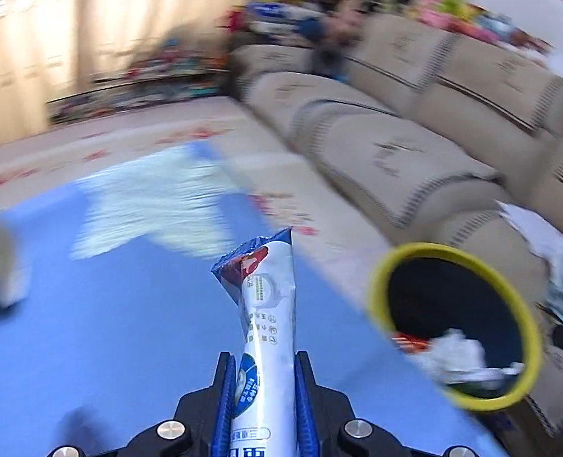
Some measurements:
| the point at (x=258, y=120) z distance from camera | 1.986 m |
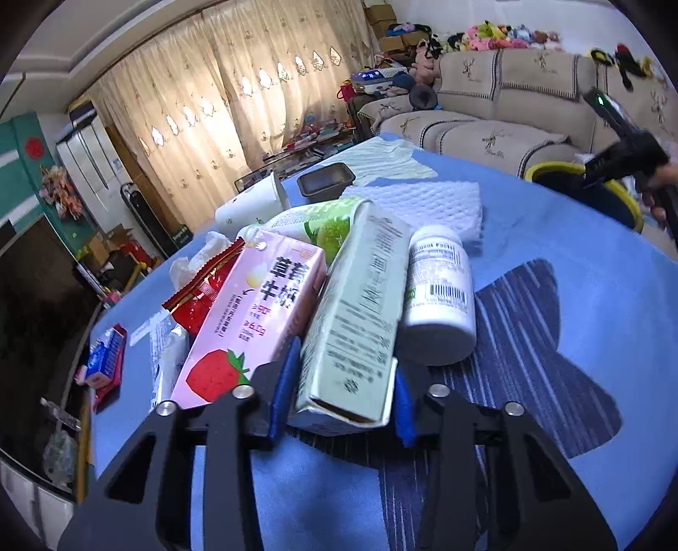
| the point at (x=227, y=119) z distance from camera | 2.113 m |
